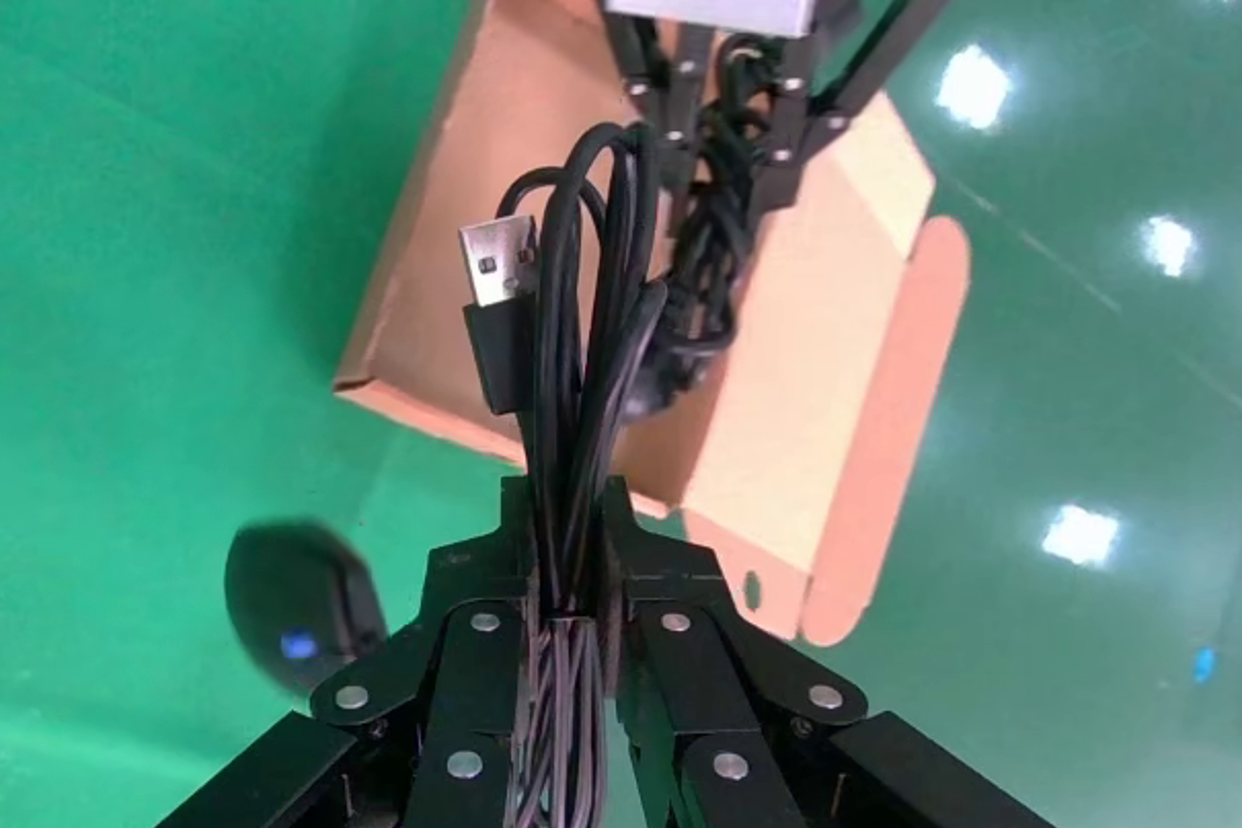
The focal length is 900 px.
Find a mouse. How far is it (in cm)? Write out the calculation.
Position in the image: (298, 584)
Opposite edges: (238, 636), (357, 556)
Size in the image = √((357 - 238)² + (636 - 556)²) = 143 px
True size ≈ 6.6 cm
Depth = focal length × true size / size in the image = 900 × 6.6 / 143 = 41.5 cm
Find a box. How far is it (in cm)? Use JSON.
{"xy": [781, 450], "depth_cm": 53.5}
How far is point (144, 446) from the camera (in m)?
0.389
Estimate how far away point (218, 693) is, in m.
0.415
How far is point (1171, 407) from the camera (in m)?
0.753
